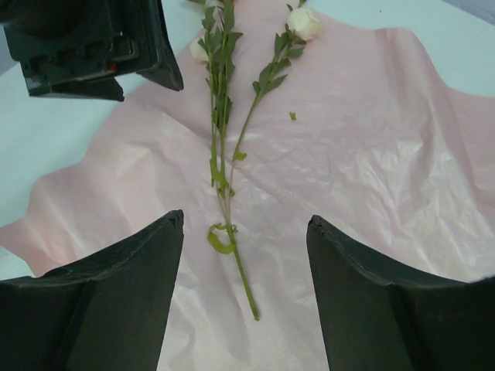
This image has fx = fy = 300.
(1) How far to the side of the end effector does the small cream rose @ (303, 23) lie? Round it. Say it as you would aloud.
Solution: Eight centimetres right
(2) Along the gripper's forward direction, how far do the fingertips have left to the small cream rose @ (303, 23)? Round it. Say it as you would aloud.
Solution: Thirty-six centimetres
